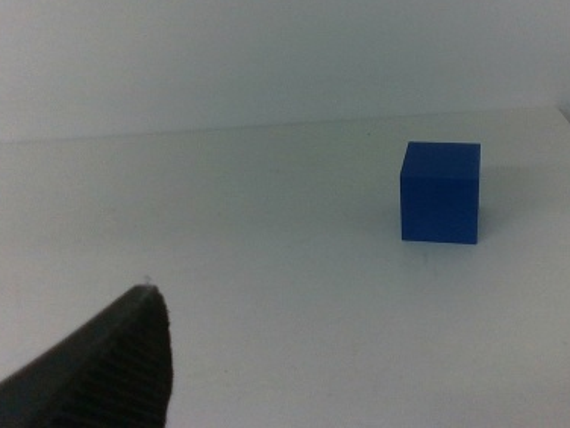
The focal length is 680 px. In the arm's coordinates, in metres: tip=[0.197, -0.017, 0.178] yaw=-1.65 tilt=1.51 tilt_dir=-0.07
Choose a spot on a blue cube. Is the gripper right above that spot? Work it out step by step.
Blue cube: pixel (440, 167)
Spot straight below the gripper: below the image
Error right in the image ≈ 0.050 m
Error up in the image ≈ 0.313 m
Image right, in the arm's axes = (cos(yaw), sin(yaw)) = (cos(-1.65), sin(-1.65)) = (-0.079, -0.997)
Image up, in the arm's axes = (-sin(yaw), cos(yaw)) = (0.997, -0.079)
Move = error right * image right + error up * image up = 0.050 * (-0.079, -0.997) + 0.313 * (0.997, -0.079) = (0.308, -0.075) m
New position = tip + move = (0.197, -0.017) + (0.308, -0.075) = (0.505, -0.092) m
Distance to move = sqrt(0.308^2 + (-0.075)^2) = 0.317 m
Lined up (within 0.02 m)? 0.317 >= 0.02, so no
